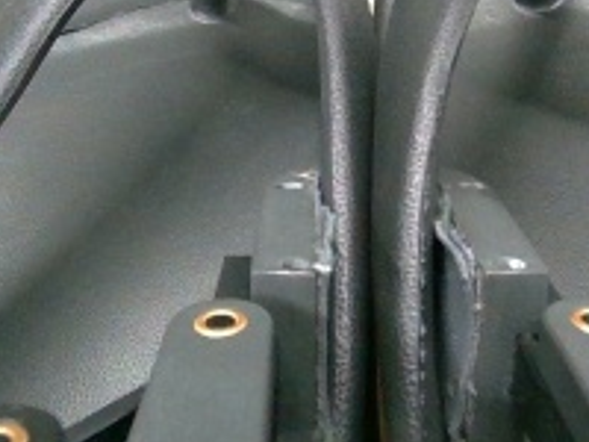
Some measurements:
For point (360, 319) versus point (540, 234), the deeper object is point (540, 234).
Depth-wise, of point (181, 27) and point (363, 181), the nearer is point (363, 181).
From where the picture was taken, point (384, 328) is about eight centimetres away.
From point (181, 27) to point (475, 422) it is fifteen centimetres.
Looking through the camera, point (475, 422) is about eight centimetres away.
